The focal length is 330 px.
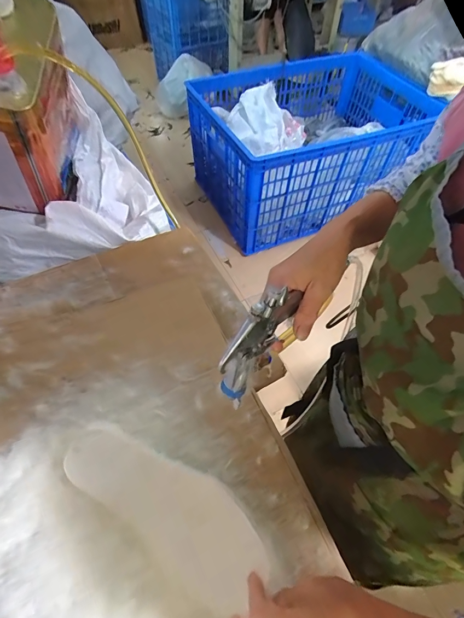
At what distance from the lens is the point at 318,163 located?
1.33 meters

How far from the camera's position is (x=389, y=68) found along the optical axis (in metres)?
1.57

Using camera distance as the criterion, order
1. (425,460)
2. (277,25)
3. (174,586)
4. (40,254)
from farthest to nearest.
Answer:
(277,25) > (40,254) > (174,586) > (425,460)

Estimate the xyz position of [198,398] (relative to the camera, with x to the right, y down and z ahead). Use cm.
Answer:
(-4.6, 12.2, 45.1)

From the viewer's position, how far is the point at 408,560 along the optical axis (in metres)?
0.41

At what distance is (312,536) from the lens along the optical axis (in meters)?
0.38

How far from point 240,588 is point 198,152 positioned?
176.9cm

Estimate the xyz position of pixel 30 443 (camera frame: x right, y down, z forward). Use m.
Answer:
(-0.247, 0.165, 0.405)

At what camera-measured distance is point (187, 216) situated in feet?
5.69

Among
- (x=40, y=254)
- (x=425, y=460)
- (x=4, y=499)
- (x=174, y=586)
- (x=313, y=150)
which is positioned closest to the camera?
(x=425, y=460)

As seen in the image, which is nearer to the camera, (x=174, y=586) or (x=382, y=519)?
(x=174, y=586)

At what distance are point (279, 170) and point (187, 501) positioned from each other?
1194 mm

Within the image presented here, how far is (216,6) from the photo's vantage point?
82.69 inches

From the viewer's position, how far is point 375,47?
164.1 centimetres

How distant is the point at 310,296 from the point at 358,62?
2030mm

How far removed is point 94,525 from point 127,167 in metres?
0.77

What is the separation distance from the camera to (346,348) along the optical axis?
0.43 metres

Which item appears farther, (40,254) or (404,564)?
(40,254)

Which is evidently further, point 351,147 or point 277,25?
point 277,25

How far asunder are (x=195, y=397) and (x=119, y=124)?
106.2 centimetres

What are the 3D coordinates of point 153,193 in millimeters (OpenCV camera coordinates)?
(-190, -278, 798)

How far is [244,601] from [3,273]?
682mm

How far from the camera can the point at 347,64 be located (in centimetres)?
180.3
